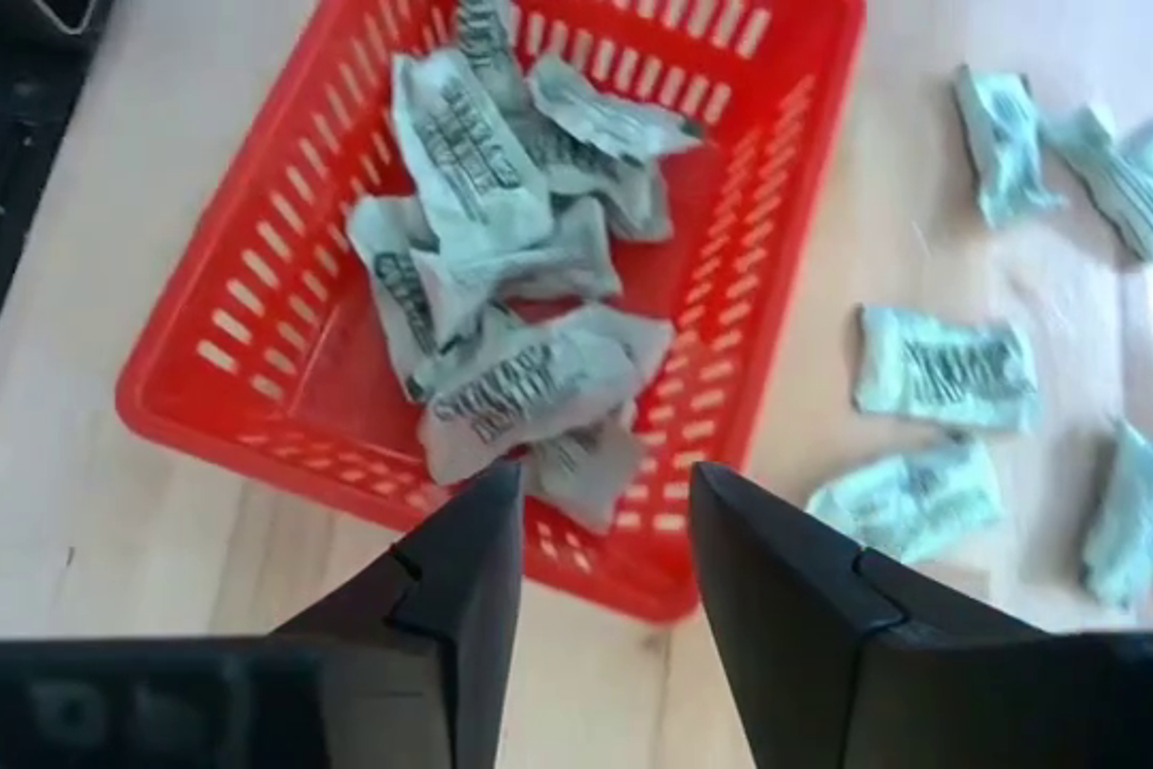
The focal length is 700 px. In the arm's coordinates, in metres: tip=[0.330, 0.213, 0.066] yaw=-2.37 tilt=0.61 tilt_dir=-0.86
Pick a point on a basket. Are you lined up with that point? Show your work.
Basket: pixel (338, 396)
Spot straight below the gripper: (588, 520)
Error right in the picture ≈ -0.064 m
Error up in the picture ≈ 0.032 m
Picture right, in the arm's axes = (cos(yaw), sin(yaw)) = (cos(-2.37), sin(-2.37)) = (-0.717, -0.697)
Picture up, in the arm's axes = (-sin(yaw), cos(yaw)) = (0.697, -0.717)
Move = error right · picture right + error up · picture up = -0.064 · (-0.717, -0.697) + 0.032 · (0.697, -0.717) = (0.068, 0.022) m
Target = tip + move = (0.330, 0.213) + (0.068, 0.022) = (0.398, 0.235) m
Distance to move = √(0.068² + 0.022²) = 0.071 m
Lined up (within 0.02 m)? 0.071 ≥ 0.02, so no
